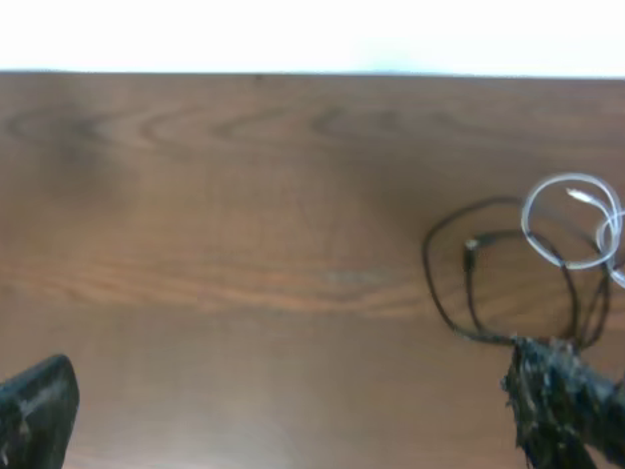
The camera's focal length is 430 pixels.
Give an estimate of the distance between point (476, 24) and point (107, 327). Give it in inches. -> Roughly 22.8 inches.
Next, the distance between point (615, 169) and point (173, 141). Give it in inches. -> Roughly 22.7 inches.
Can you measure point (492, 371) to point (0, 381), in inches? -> Roughly 21.3 inches.
